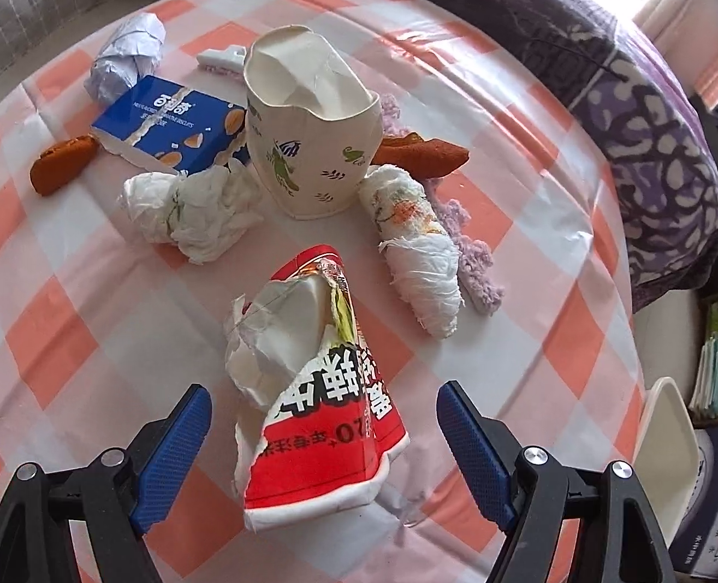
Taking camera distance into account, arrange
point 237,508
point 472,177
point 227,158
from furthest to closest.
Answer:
point 472,177 → point 227,158 → point 237,508

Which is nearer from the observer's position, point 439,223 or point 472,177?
point 439,223

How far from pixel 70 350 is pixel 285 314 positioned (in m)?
0.124

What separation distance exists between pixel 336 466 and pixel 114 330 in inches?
4.98

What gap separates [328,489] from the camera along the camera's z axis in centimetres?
7.8

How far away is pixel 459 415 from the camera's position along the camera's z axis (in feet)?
0.319

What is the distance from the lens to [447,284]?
0.482 feet

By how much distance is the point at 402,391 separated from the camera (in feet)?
0.508

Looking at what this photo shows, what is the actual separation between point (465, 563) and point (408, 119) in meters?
0.274

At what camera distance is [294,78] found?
9.3 centimetres

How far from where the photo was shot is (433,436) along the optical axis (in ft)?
0.498

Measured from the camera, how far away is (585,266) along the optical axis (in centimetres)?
19.8

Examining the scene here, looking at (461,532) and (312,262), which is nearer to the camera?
(312,262)

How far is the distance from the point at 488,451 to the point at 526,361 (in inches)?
4.42

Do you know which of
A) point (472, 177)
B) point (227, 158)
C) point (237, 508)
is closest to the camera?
point (237, 508)

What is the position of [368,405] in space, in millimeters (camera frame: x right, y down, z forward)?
(3, 34, 98)

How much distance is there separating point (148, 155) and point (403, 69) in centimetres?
18.8

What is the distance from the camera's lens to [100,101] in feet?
0.460

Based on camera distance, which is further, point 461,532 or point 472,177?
point 472,177

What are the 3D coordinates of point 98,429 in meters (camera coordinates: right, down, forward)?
(-0.123, 0.067, 0.116)

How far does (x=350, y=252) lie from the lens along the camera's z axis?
16.9cm

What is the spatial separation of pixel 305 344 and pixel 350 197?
85 mm

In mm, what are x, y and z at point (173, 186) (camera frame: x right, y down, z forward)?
(-78, -46, 124)
